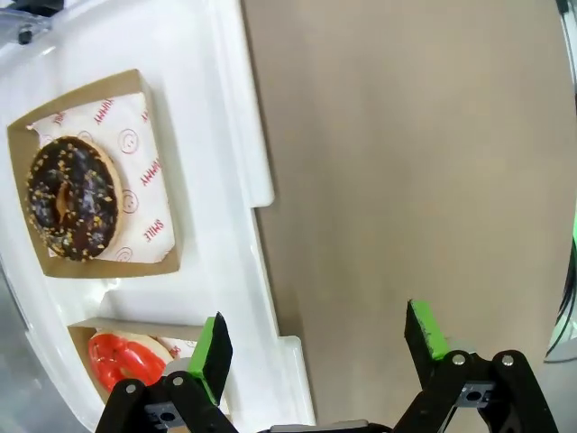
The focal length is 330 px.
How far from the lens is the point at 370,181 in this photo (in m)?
0.212

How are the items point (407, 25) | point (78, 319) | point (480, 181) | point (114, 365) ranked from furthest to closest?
point (78, 319) → point (114, 365) → point (480, 181) → point (407, 25)

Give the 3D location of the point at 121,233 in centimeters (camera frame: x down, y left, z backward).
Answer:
(1.0, 13.1, -23.5)

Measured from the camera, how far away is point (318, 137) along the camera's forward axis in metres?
0.207

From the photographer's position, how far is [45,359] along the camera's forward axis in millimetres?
279

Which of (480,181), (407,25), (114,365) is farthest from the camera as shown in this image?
(114,365)

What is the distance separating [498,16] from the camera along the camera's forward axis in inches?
6.57

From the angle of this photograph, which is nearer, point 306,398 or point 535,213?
point 535,213

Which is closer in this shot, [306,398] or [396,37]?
[396,37]

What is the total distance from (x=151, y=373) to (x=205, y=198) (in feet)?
0.494

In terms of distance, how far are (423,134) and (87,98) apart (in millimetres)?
237

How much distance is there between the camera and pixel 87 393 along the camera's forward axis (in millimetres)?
301

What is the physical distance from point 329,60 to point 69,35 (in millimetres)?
200

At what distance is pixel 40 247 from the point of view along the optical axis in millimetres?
217

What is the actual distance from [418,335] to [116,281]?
23.7 cm

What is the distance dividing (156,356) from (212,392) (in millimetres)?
162

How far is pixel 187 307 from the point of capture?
248 millimetres

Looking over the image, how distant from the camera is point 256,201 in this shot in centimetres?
19.6

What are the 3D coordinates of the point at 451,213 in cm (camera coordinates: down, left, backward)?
(-0.5, -11.6, -21.3)

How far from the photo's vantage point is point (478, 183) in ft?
0.673

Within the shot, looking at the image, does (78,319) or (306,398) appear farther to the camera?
(78,319)

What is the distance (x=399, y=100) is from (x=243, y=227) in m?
0.135

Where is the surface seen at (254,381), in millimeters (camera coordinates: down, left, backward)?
(141, 30, -265)
